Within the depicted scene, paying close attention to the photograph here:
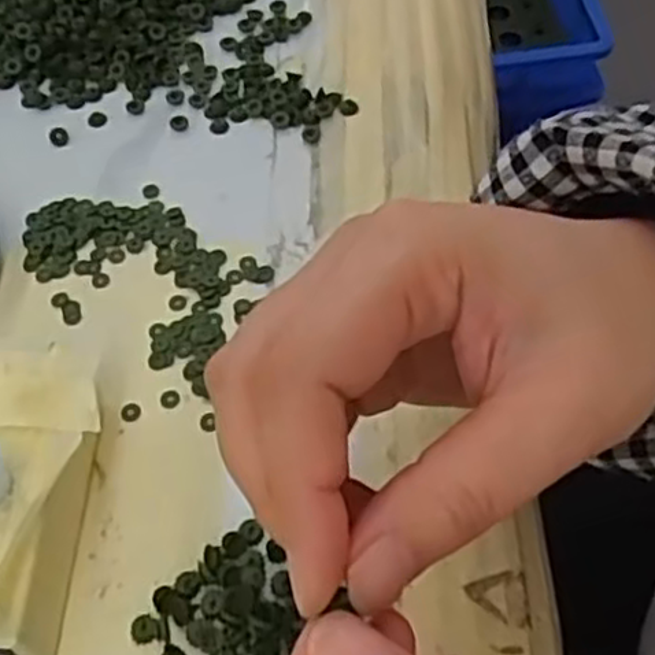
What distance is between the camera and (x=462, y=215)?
0.203m

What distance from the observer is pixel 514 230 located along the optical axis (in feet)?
0.670

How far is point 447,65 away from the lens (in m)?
0.360

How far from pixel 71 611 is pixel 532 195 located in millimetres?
169

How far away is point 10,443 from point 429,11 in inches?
9.46

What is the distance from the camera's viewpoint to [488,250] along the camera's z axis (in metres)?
0.197

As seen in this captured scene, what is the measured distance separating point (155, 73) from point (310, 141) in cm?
7.2

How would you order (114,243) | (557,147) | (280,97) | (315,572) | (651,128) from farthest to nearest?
(280,97) > (114,243) > (651,128) > (557,147) > (315,572)

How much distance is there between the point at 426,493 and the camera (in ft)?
0.615

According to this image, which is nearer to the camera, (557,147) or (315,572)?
(315,572)

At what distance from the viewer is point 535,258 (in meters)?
0.201

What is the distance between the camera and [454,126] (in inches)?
13.63

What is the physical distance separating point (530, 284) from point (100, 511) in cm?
14.4

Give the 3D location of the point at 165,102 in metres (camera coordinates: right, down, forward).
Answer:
(-0.064, -0.089, 0.358)

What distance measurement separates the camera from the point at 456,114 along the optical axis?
350mm

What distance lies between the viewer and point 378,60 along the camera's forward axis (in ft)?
1.178

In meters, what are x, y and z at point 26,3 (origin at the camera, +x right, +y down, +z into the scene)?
(-0.124, -0.134, 0.374)

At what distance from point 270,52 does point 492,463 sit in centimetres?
23.5

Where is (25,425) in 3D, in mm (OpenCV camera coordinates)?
(-81, 26, 250)

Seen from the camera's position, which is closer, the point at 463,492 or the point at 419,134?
the point at 463,492

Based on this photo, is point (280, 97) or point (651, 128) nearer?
point (651, 128)

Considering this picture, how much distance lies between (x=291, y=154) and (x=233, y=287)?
2.47 inches

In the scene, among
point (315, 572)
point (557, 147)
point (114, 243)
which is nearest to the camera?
point (315, 572)
